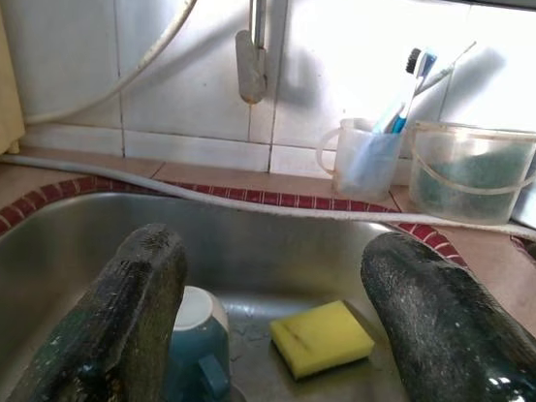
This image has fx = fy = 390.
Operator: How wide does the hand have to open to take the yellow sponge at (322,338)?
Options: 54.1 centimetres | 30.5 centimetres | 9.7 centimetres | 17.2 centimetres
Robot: 9.7 centimetres
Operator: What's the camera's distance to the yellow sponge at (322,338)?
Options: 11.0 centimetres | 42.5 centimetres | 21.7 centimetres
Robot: 42.5 centimetres
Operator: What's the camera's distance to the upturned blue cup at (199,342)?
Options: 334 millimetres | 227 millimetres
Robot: 334 millimetres
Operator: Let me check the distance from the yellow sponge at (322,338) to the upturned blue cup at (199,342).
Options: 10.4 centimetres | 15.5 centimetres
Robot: 15.5 centimetres
